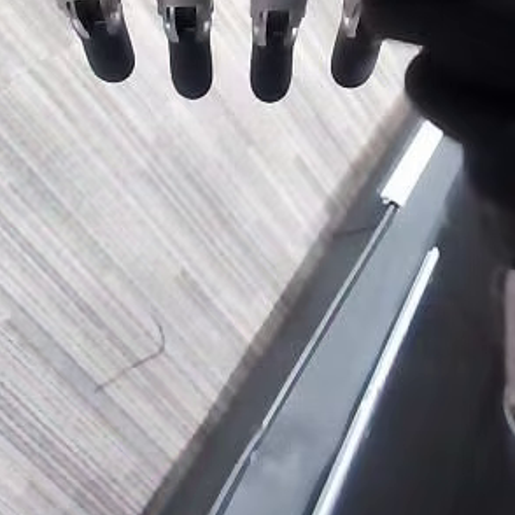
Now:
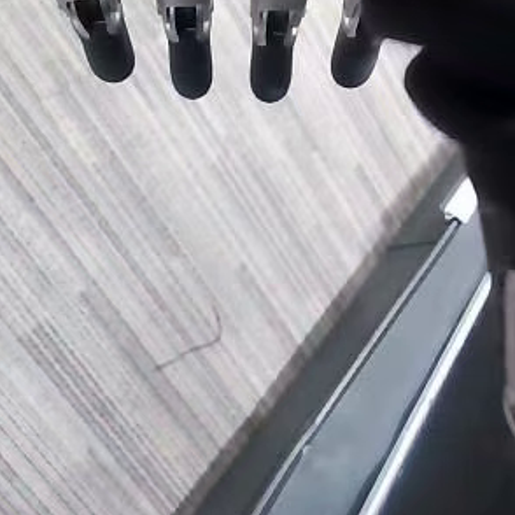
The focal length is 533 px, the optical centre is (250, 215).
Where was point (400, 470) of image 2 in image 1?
[350, 466]
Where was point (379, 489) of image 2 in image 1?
[330, 487]
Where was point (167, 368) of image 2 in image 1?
[109, 387]
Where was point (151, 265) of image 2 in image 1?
[83, 283]
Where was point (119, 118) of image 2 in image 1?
[35, 133]
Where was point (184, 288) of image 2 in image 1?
[121, 302]
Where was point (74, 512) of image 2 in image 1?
out of view
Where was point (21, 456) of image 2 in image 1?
out of view
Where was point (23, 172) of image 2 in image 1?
out of view
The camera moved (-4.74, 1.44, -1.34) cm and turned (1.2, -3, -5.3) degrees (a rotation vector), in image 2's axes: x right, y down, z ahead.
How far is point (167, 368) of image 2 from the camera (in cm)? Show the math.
Same point in image 1: (109, 387)
Lens distortion: small
With the camera's turn undone = (109, 387) rotated by (-1.2, 3, 5.3) degrees = (122, 385)
Parallax in x = 122 - 167 = -45 px
Pixels from centre = 122 - 250 = -128 px
Depth = (focal length * move right - pixels from centre * move ahead) / parallax = (533 * (-4.74) - (-128) * (-1.34)) / (-45) = (-2526.42 - 171.52) / (-45) = -2697.94 / (-45) = 60.0 cm
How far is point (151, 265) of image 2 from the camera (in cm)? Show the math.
Same point in image 1: (83, 283)
Lens distortion: small
With the camera's turn undone = (83, 283) rotated by (-1.2, 3, 5.3) degrees = (107, 279)
Parallax in x = 107 - 151 = -44 px
Pixels from centre = 107 - 250 = -143 px
Depth = (focal length * move right - pixels from centre * move ahead) / parallax = (533 * (-4.74) - (-143) * (-1.34)) / (-44) = (-2526.42 - 191.62) / (-44) = -2718.04 / (-44) = 61.8 cm
